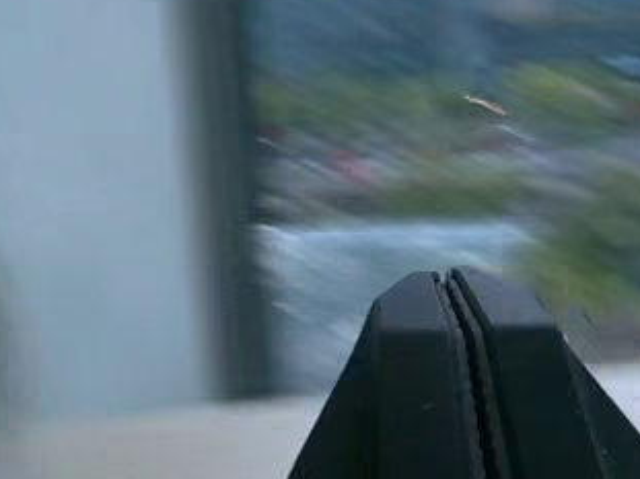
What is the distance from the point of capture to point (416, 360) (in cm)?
7.3

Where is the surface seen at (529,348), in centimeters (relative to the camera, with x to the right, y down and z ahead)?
(1.9, 1.0, 7.4)

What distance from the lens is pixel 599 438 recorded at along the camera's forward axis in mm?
68

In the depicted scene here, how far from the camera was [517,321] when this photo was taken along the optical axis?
7.7cm

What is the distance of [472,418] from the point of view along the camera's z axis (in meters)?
0.068

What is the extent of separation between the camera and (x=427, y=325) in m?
0.077

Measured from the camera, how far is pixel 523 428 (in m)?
0.066

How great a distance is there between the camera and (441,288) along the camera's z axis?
0.091 m

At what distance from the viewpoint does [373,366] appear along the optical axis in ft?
0.239

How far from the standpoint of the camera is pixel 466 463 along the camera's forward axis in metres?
0.064
